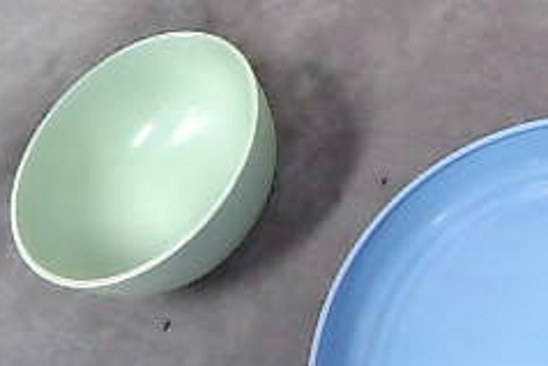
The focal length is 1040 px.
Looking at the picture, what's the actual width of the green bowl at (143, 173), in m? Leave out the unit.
0.135
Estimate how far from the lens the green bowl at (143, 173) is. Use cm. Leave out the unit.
54.5
